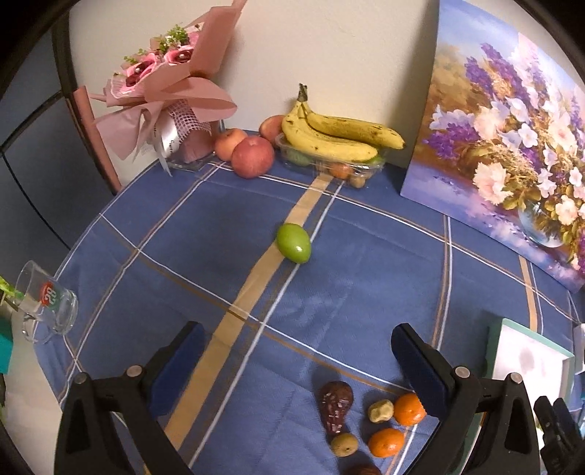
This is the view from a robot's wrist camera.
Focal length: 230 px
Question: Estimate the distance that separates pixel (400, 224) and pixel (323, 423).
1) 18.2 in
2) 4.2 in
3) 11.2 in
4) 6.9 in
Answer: 3)

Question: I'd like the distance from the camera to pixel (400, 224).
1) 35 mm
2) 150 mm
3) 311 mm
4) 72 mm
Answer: 3)

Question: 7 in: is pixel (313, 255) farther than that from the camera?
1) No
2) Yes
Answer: 2)

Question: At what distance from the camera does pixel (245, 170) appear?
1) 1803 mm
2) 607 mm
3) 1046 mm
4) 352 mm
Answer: 4)

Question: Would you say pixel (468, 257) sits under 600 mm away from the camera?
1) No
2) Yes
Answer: 2)

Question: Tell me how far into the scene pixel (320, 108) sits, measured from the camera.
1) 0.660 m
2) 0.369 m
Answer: 2)

